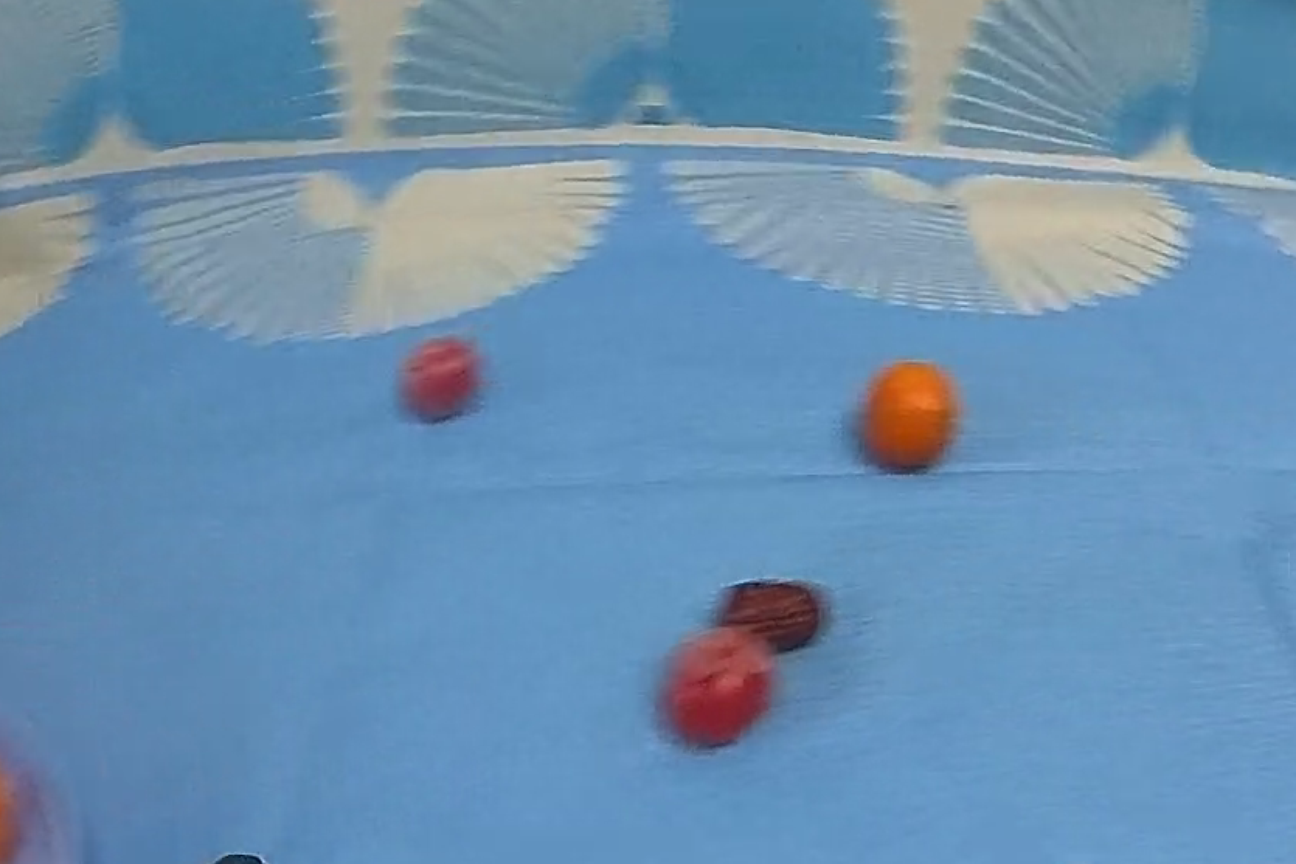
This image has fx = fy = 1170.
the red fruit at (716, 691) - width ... 3.0 centimeters
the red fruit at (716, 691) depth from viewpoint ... 31.6 centimeters
